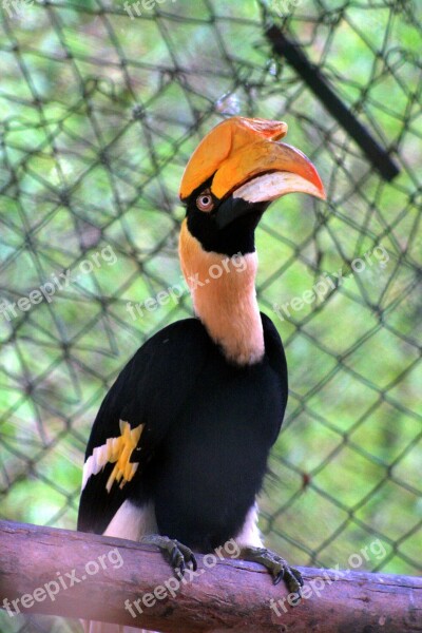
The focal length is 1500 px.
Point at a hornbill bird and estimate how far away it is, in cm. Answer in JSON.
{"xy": [205, 370], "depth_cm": 210.9}
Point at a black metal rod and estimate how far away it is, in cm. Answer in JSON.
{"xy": [332, 102], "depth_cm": 233.2}
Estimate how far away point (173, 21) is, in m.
2.354
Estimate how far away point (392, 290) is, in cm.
244.0
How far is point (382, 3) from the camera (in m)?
2.420
